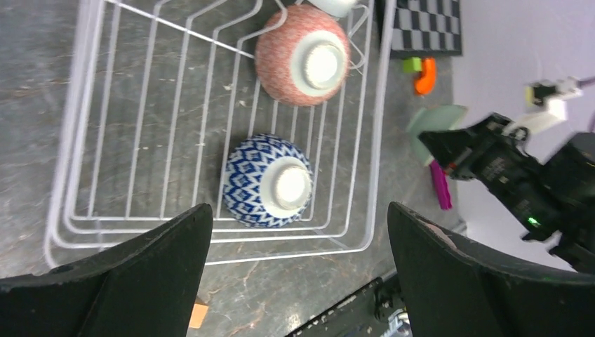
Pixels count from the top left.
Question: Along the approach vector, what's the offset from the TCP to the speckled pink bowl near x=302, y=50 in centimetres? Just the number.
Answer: 21.1

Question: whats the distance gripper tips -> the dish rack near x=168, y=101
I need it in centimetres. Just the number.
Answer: 23.8

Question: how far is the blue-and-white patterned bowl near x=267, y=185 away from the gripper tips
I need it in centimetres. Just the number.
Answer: 17.4

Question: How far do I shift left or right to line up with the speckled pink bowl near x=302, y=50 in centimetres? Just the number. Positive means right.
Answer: +0.4

